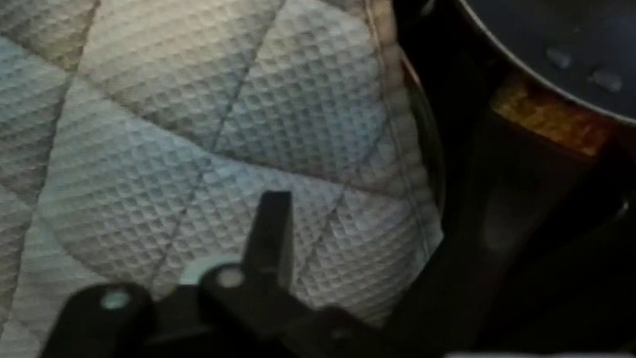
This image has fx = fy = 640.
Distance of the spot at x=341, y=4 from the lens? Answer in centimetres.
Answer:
17.6
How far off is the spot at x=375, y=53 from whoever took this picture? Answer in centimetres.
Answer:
18.6
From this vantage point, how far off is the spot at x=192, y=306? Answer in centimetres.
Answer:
11.5
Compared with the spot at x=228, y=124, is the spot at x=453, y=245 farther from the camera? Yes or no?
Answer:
Yes
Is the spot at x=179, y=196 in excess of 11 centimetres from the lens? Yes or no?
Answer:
Yes
